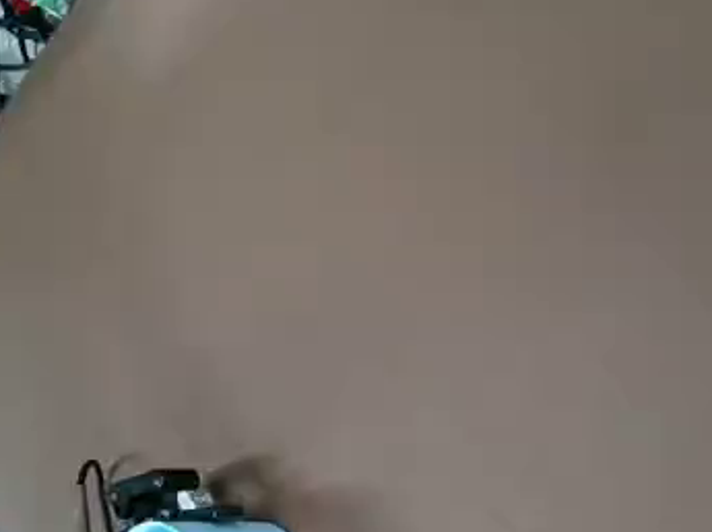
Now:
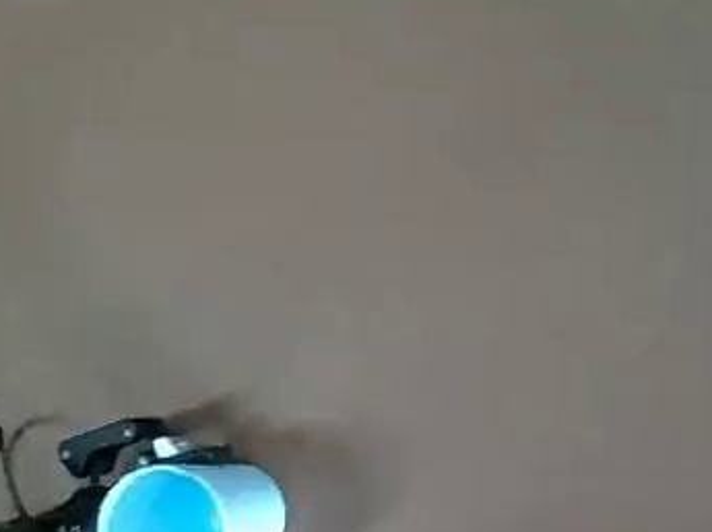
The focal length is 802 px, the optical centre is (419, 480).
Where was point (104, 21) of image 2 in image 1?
[195, 93]
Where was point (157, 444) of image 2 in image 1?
[180, 497]
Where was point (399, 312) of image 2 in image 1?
[411, 384]
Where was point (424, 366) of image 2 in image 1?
[430, 443]
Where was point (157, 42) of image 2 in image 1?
[232, 110]
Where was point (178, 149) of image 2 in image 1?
[242, 212]
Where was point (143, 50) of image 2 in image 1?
[221, 118]
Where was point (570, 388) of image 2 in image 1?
[568, 485]
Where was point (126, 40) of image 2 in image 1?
[210, 109]
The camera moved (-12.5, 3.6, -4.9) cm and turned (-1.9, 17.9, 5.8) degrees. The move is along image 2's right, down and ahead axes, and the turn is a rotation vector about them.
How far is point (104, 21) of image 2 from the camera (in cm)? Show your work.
Same point in image 1: (195, 93)
Lens distortion: small
With the camera's turn undone = (195, 93) rotated by (1.9, -17.9, -5.8) degrees = (-170, 35)
Disparity in x = -170 − 104 = -274 px
Pixels from centre = -170 − 419 = -589 px
Depth = (focal length × move right − pixels from centre × move ahead) / disparity = (802 × (-12.5) − (-589) × (-4.9)) / (-274) = (-10025 − 2886.1) / (-274) = -12911.1 / (-274) = 47.1 cm
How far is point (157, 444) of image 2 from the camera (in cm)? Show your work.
Same point in image 1: (180, 497)
Lens distortion: small
With the camera's turn undone = (180, 497) rotated by (1.9, -17.9, -5.8) degrees = (-129, 513)
Disparity in x = -129 − 157 = -286 px
Pixels from centre = -129 − 419 = -548 px
Depth = (focal length × move right − pixels from centre × move ahead) / disparity = (802 × (-12.5) − (-548) × (-4.9)) / (-286) = (-10025 − 2685.2) / (-286) = -12710.2 / (-286) = 44.4 cm
